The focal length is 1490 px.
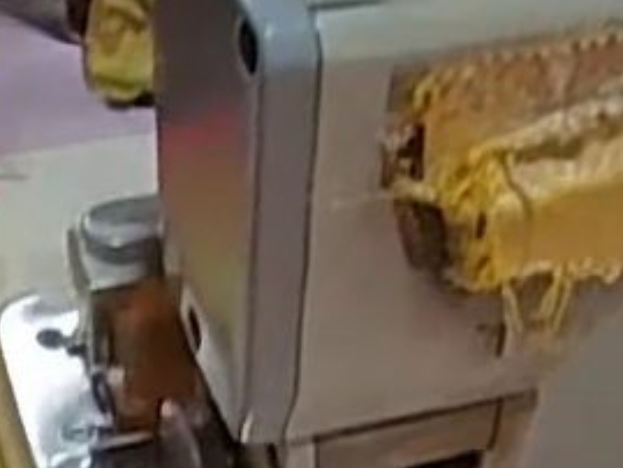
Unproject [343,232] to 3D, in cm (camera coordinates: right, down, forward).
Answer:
(0.7, 0.0, 31.3)

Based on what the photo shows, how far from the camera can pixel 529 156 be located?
30.9cm

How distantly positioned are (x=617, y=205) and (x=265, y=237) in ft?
0.241

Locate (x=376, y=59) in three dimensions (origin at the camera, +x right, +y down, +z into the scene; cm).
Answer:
(1.2, -3.4, 29.1)

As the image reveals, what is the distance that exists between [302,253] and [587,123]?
0.209 ft

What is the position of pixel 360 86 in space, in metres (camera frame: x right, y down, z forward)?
(0.009, -0.029, 0.293)

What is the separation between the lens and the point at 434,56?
0.294 meters

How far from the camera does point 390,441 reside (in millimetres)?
380

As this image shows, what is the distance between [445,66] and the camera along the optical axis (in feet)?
0.968

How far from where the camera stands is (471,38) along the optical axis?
0.295 m

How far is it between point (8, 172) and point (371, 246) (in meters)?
0.377

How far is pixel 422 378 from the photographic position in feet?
1.159

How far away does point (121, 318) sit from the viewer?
1.478ft

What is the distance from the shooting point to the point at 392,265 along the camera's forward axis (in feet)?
1.057

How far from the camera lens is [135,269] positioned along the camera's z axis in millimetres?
435

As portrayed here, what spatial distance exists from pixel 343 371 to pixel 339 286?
2.9cm

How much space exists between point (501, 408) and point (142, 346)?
0.118m
